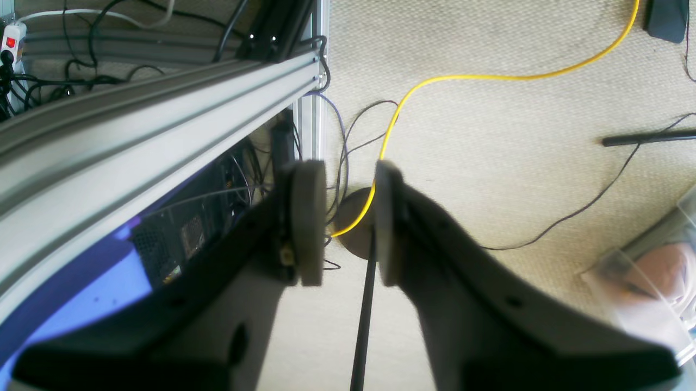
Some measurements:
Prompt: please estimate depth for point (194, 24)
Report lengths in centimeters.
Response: I'd say 57.3 centimeters.

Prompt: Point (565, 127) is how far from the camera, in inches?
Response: Its depth is about 21.6 inches.

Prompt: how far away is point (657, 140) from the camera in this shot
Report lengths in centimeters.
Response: The depth is 52.7 centimeters.

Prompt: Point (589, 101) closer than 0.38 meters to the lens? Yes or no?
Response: no

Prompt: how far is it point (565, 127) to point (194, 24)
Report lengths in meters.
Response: About 0.729 meters.

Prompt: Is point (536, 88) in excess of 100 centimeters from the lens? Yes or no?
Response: no

